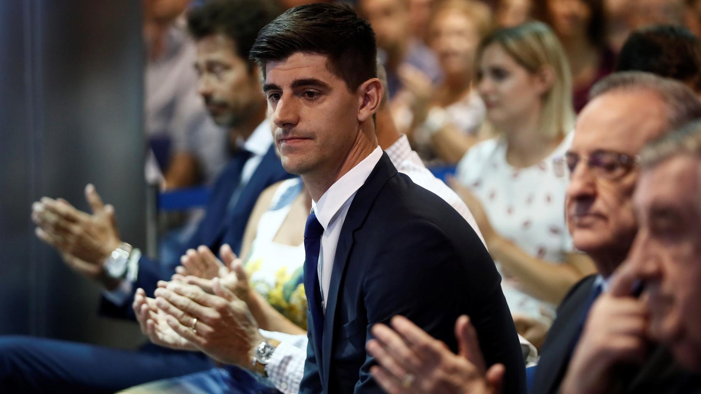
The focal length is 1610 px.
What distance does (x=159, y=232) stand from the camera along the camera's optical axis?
768 centimetres

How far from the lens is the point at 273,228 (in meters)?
4.68

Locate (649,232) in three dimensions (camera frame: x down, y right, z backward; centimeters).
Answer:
(5, 39, -211)

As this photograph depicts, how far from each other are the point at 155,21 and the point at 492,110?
3727 mm

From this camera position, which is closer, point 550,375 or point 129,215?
point 550,375

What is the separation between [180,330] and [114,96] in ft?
8.31

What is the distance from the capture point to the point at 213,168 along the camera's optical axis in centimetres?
909

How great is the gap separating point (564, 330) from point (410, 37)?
7.73 m

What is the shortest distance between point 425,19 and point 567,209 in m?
7.83

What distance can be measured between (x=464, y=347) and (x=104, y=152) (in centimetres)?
367

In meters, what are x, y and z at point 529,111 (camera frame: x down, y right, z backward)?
(-0.31, 0.65, -5.89)

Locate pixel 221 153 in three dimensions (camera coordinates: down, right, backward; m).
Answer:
(-0.25, -0.73, -9.12)

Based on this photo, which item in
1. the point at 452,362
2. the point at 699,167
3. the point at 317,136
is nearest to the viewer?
the point at 699,167

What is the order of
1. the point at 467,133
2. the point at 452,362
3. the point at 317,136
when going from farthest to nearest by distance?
the point at 467,133 → the point at 317,136 → the point at 452,362

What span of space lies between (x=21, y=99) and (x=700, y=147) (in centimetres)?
407

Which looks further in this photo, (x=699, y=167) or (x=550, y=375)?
(x=550, y=375)

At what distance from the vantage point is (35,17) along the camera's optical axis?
582 cm

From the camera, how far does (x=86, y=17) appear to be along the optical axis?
19.5ft

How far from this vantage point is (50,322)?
230 inches

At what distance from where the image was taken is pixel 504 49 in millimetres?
6027

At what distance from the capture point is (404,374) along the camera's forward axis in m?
2.52

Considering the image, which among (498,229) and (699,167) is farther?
(498,229)

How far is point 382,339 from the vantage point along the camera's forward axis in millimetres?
2520
